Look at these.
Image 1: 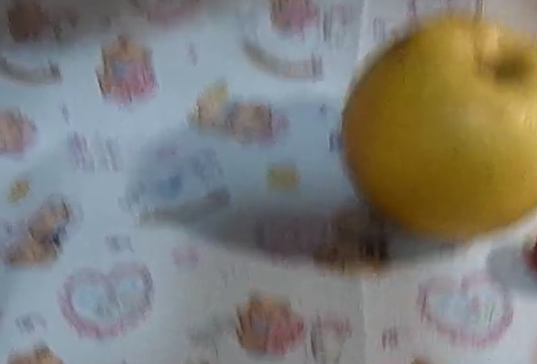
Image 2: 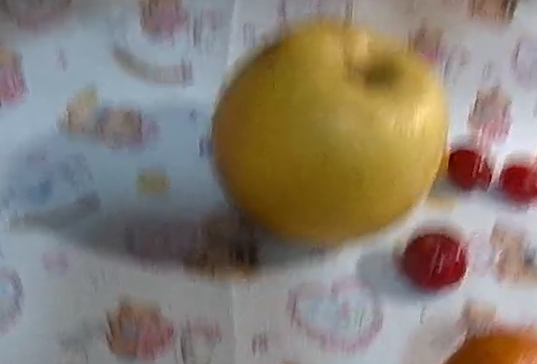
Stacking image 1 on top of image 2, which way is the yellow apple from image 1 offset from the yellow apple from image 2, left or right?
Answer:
right
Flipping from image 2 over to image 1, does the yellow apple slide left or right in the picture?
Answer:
right
